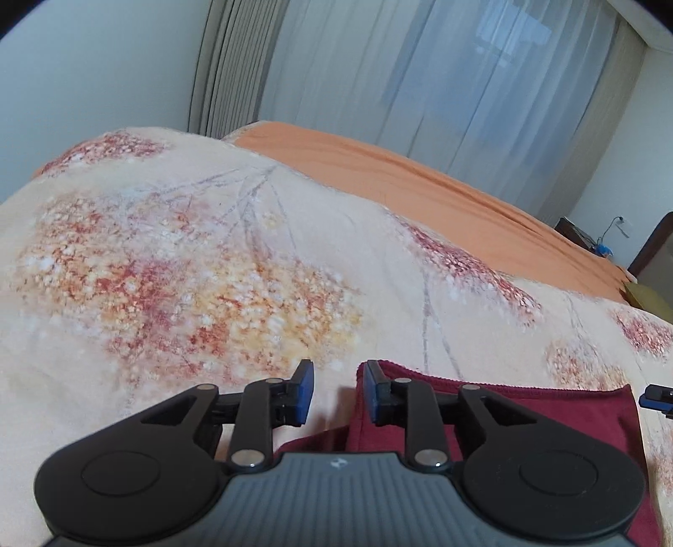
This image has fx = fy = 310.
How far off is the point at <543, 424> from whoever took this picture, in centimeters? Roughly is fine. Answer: It's about 6 cm away.
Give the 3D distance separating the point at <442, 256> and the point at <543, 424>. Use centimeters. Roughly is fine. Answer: Just about 29 cm.
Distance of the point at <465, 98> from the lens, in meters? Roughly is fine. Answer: It's about 1.67 m away.
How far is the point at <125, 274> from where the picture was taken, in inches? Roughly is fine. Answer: Approximately 8 in.
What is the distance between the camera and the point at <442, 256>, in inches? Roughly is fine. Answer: Maybe 13 in.
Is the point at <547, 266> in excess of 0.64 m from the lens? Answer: Yes.
